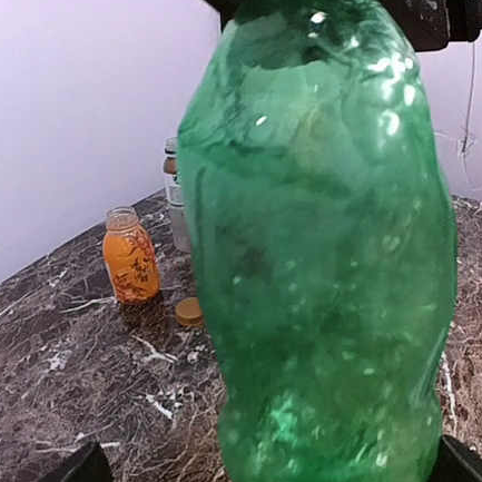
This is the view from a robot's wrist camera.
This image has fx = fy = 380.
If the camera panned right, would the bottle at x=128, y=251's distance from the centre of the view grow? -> yes
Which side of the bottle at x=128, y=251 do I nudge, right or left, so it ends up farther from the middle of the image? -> right
